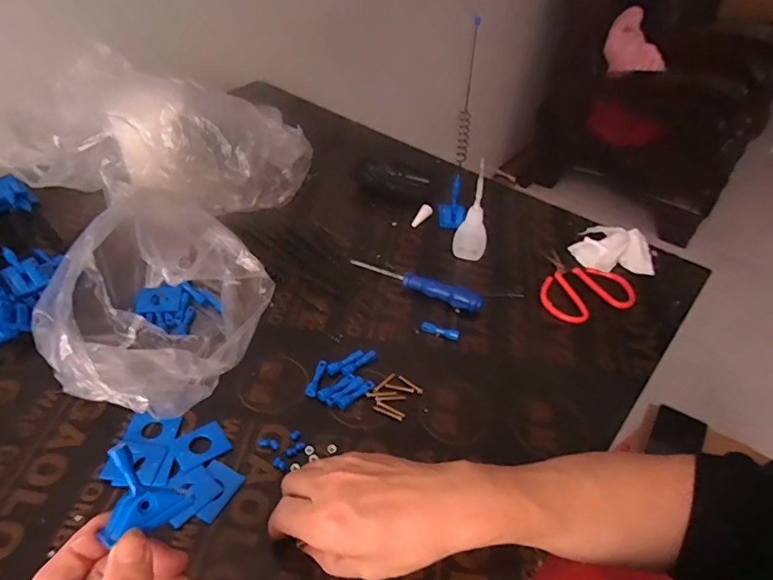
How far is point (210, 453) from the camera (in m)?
0.406
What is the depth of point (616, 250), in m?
0.569
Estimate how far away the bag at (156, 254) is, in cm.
45.0
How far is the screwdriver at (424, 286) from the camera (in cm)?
54.3
